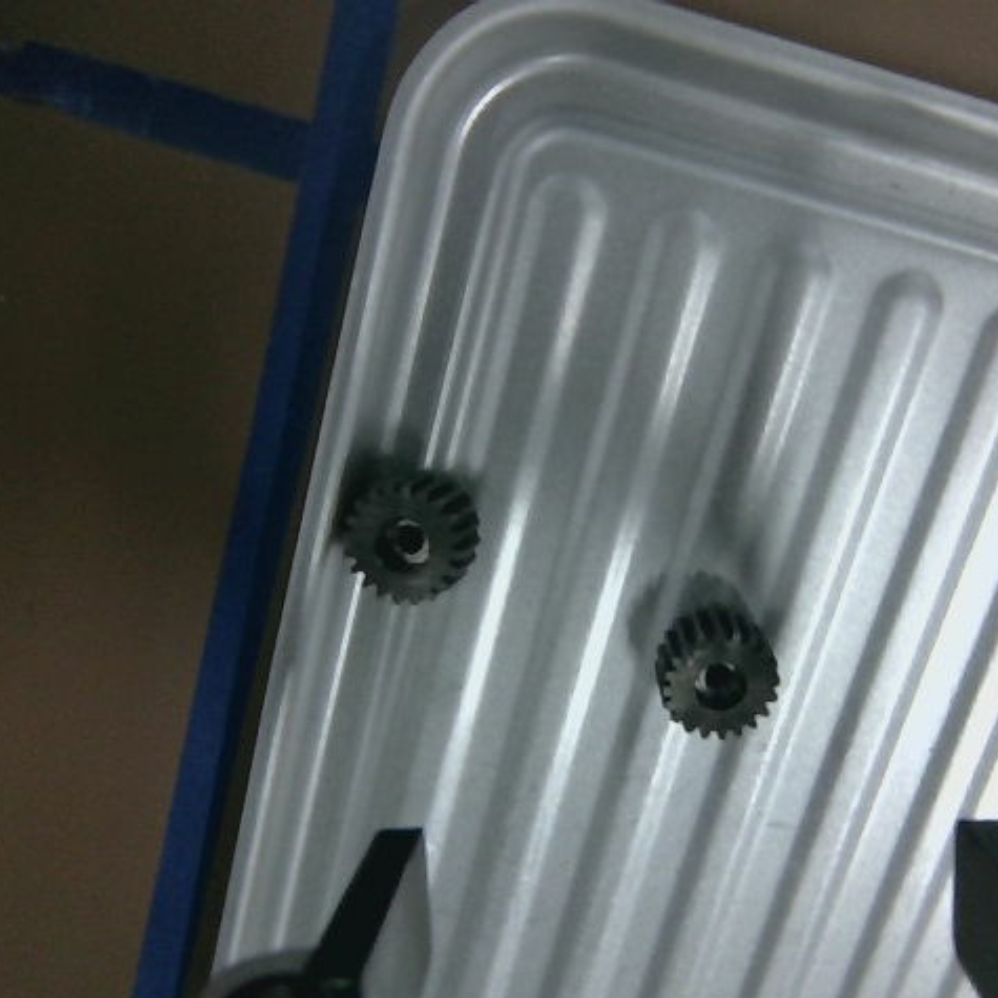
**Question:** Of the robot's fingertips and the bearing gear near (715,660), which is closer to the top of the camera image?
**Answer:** the bearing gear near (715,660)

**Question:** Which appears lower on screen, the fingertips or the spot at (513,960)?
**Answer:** the spot at (513,960)

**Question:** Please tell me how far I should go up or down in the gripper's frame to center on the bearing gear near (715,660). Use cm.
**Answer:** 2.9 cm up

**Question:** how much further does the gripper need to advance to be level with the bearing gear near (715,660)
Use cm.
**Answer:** 1.5 cm

